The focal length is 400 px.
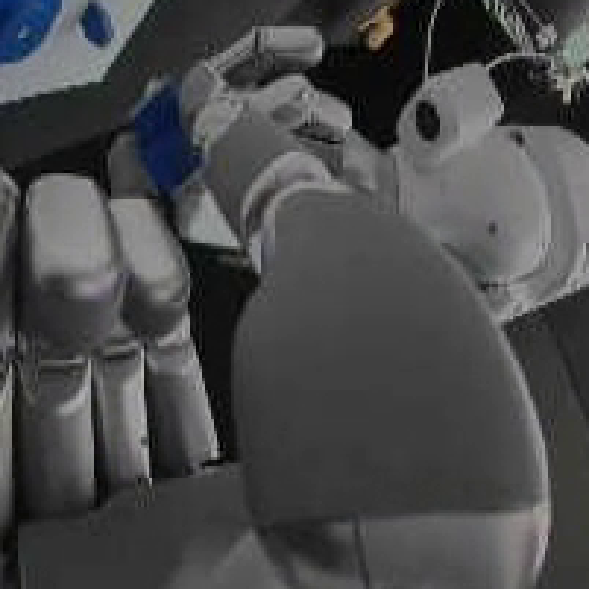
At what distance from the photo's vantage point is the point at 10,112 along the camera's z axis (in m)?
0.243

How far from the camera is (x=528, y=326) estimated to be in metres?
2.094

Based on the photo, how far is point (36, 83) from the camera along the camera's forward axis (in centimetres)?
23.2

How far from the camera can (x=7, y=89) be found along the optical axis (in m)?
0.207

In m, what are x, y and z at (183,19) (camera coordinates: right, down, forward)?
(-0.108, -0.226, 0.355)

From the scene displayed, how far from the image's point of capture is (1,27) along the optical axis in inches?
5.45

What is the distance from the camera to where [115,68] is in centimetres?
33.1

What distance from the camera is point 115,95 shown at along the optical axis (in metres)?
0.384

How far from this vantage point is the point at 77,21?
214mm

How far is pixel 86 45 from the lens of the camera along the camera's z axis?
0.809 ft

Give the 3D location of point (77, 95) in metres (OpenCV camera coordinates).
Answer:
(-0.200, -0.149, 0.314)
